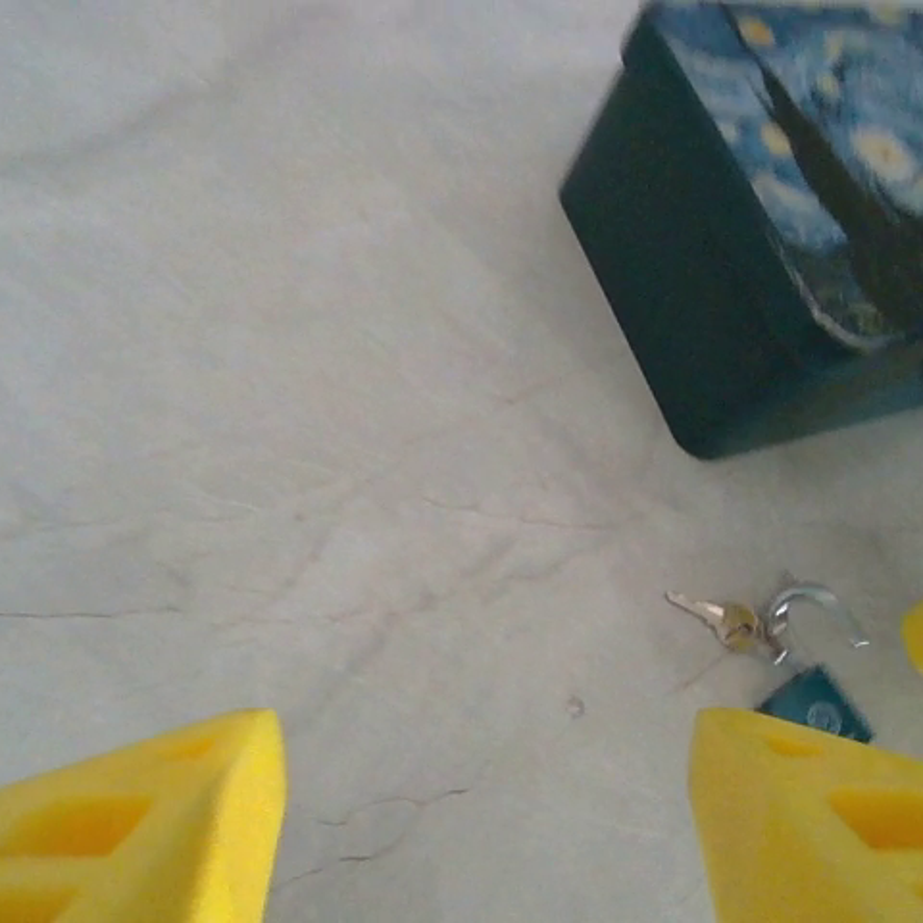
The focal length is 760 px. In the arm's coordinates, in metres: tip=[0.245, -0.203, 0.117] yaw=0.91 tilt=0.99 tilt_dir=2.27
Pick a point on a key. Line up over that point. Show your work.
Key: pixel (733, 623)
Spot straight below the gripper: (355, 808)
Error right in the picture: about 0.110 m
Error up in the picture: about 0.053 m
Picture right, in the arm's axes = (cos(yaw), sin(yaw)) = (cos(0.91), sin(0.91)) = (0.614, 0.790)
Picture up, in the arm's axes = (-sin(yaw), cos(yaw)) = (-0.790, 0.614)
Move = error right * picture right + error up * picture up = 0.110 * (0.614, 0.790) + 0.053 * (-0.790, 0.614) = (0.026, 0.119) m
Target = tip + move = (0.245, -0.203) + (0.026, 0.119) = (0.271, -0.084) m
Distance to move = sqrt(0.026^2 + 0.119^2) = 0.122 m
Already lined up (within 0.02 m)? 0.122 >= 0.02, so no
